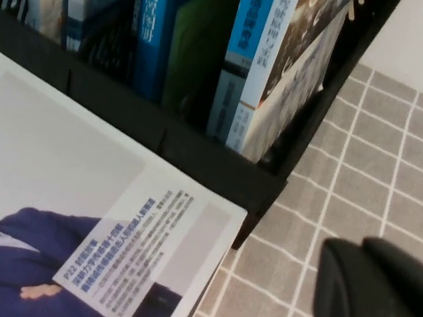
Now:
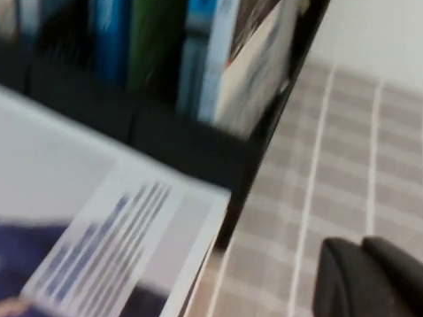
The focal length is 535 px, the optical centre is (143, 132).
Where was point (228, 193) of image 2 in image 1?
[245, 213]
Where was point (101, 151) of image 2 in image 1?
[132, 154]
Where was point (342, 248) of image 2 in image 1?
on the gripper
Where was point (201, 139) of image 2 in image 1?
[226, 165]
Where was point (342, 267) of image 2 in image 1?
on the gripper
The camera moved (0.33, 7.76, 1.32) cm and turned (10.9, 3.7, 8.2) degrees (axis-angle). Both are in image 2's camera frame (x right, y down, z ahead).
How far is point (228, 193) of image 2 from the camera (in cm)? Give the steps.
Same point in image 1: (245, 213)
Lens distortion: small
Without the rotation = (245, 213) rotated by (-10.9, -3.7, -8.2) degrees = (232, 306)
Shift in y = 306 - 193 = 113 px
Pixels from centre = 306 - 132 = 174 px
Depth = (focal length × move down - pixels from centre × move ahead) / shift = (535 × 7.76 - 174 × 1.32) / 113 = (4151.6 - 229.68) / 113 = 3921.92 / 113 = 34.7 cm
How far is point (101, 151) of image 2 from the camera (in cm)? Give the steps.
Same point in image 1: (132, 154)
Lens distortion: small
Without the rotation = (132, 154) rotated by (-10.9, -3.7, -8.2) degrees = (107, 262)
Shift in y = 262 - 151 = 111 px
Pixels from centre = 262 - 132 = 130 px
Depth = (focal length × move down - pixels from centre × move ahead) / shift = (535 × 7.76 - 130 × 1.32) / 111 = (4151.6 - 171.6) / 111 = 3980 / 111 = 35.9 cm
